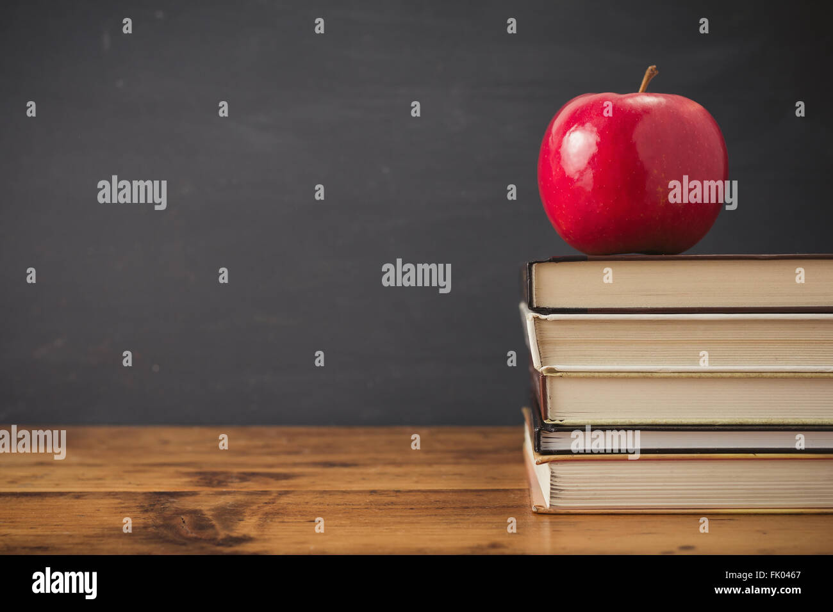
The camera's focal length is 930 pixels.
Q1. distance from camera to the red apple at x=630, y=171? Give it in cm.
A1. 37.8

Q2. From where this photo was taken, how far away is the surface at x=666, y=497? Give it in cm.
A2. 35.9

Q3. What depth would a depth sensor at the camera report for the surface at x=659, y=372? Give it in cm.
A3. 35.7

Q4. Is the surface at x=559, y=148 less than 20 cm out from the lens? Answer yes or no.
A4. No.

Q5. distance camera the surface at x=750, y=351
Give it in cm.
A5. 36.2

